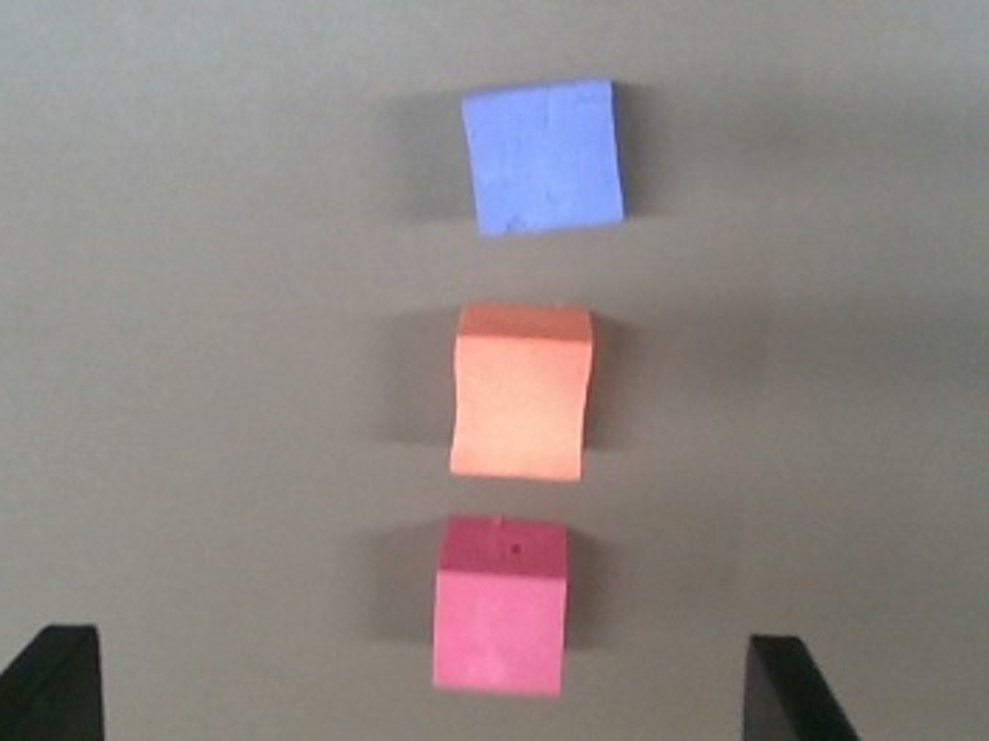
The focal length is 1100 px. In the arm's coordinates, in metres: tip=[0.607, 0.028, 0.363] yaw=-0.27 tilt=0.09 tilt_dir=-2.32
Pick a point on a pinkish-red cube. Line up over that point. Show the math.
Pinkish-red cube: pixel (500, 584)
Where the gripper would land: (505, 283)
Error right in the picture ~ -0.004 m
Error up in the picture ~ -0.130 m
Picture right, in the arm's axes = (cos(yaw), sin(yaw)) = (cos(-0.27), sin(-0.27)) = (0.964, -0.267)
Picture up, in the arm's axes = (-sin(yaw), cos(yaw)) = (0.267, 0.964)
Move = error right * picture right + error up * picture up = -0.004 * (0.964, -0.267) + (-0.130) * (0.267, 0.964) = (-0.039, -0.124) m
Goal = tip + move = (0.607, 0.028) + (-0.039, -0.124) = (0.568, -0.096) m
Length of the move = sqrt((-0.039)**2 + (-0.124)**2) = 0.130 m
Lined up to begin with (within 0.02 m)? 0.130 >= 0.02, so no
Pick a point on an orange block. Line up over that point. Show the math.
Orange block: pixel (519, 356)
Where the gripper would land: (505, 283)
Error right in the picture ~ 0.007 m
Error up in the picture ~ -0.022 m
Picture right, in the arm's axes = (cos(yaw), sin(yaw)) = (cos(-0.27), sin(-0.27)) = (0.964, -0.267)
Picture up, in the arm's axes = (-sin(yaw), cos(yaw)) = (0.267, 0.964)
Move = error right * picture right + error up * picture up = 0.007 * (0.964, -0.267) + (-0.022) * (0.267, 0.964) = (0.001, -0.023) m
Goal = tip + move = (0.607, 0.028) + (0.001, -0.023) = (0.608, 0.005) m
Length of the move = sqrt(0.001**2 + (-0.023)**2) = 0.023 m
Lined up to begin with (within 0.02 m)? 0.023 >= 0.02, so no
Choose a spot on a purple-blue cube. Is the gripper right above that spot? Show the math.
Purple-blue cube: pixel (536, 139)
Where the gripper would land: (505, 283)
Error right in the picture ~ 0.016 m
Error up in the picture ~ 0.071 m
Picture right, in the arm's axes = (cos(yaw), sin(yaw)) = (cos(-0.27), sin(-0.27)) = (0.964, -0.267)
Picture up, in the arm's axes = (-sin(yaw), cos(yaw)) = (0.267, 0.964)
Move = error right * picture right + error up * picture up = 0.016 * (0.964, -0.267) + 0.071 * (0.267, 0.964) = (0.034, 0.064) m
Goal = tip + move = (0.607, 0.028) + (0.034, 0.064) = (0.641, 0.092) m
Length of the move = sqrt(0.034**2 + 0.064**2) = 0.072 m
Lined up (within 0.02 m)? 0.072 >= 0.02, so no
